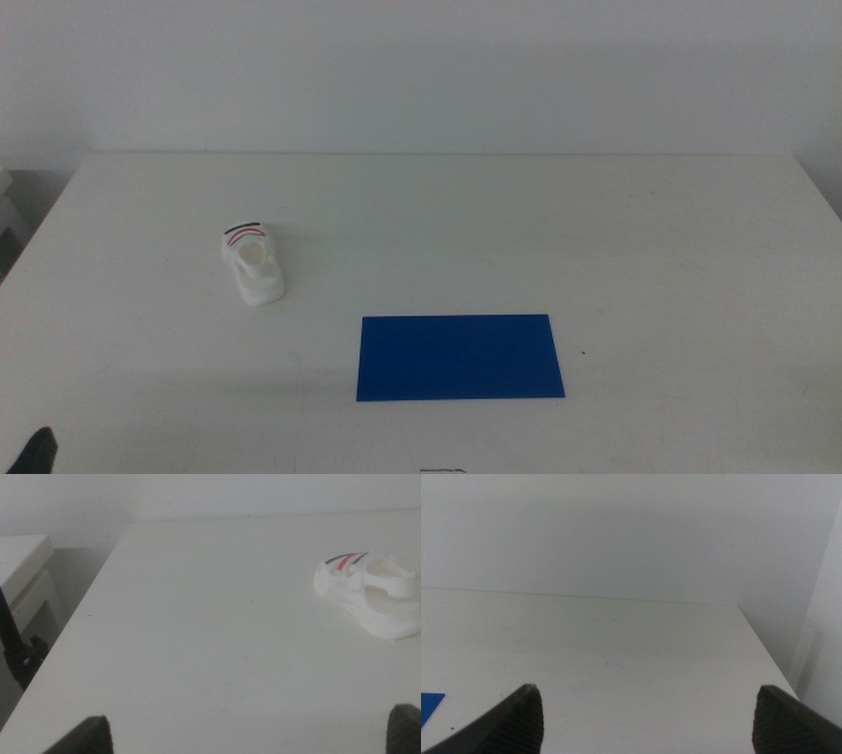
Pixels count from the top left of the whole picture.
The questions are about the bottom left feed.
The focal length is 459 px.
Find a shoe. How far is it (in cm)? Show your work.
Location: (369, 596)
Endpoints: (354, 619), (395, 563)
Apparent size = sqrt((395 - 354)^2 + (619 - 563)^2) = 69 px
Actual size: about 6.0 cm
Depth = focal length * actual size / apparent size = 459 * 6.0 / 69 = 39.9 cm
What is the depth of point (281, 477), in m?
0.592
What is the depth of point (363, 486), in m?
0.594
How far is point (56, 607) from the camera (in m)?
0.656
